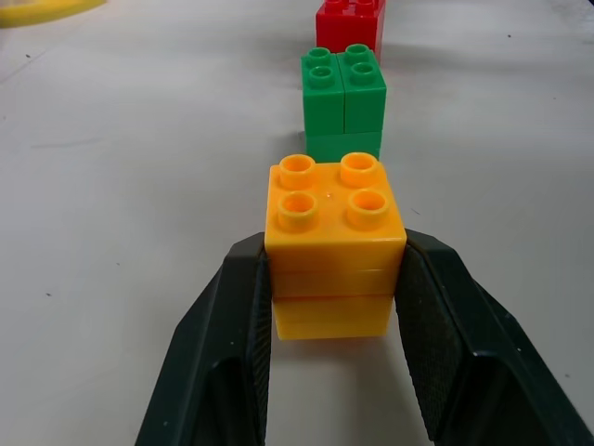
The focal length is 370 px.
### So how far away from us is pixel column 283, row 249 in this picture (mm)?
~80 mm

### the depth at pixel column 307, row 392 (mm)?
~86 mm

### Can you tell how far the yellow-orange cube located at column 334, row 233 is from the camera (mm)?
~80 mm

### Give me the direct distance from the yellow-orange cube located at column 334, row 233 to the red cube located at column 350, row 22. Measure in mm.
~136 mm

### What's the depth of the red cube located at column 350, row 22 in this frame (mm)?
~172 mm

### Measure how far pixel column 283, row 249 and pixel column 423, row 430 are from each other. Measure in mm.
~49 mm

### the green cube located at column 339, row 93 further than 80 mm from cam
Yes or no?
yes

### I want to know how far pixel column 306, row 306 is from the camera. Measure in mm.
~94 mm

